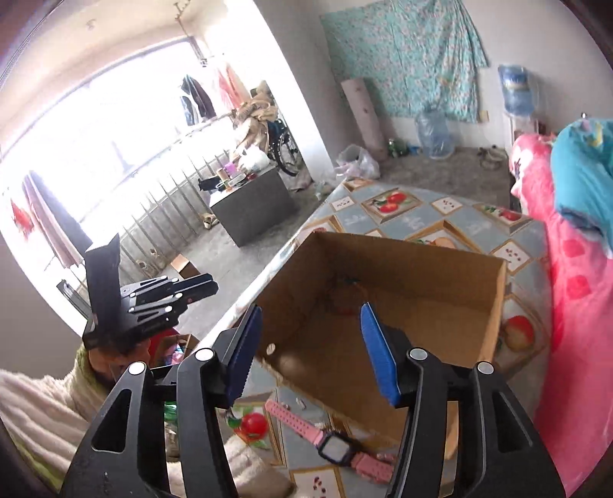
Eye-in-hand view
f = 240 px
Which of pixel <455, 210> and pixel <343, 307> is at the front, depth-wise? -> Pixel <343, 307>.
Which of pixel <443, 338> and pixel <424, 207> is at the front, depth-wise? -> Pixel <443, 338>.
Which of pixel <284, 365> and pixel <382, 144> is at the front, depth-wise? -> Pixel <284, 365>.
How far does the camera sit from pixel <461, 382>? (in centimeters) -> About 6.2 centimeters.
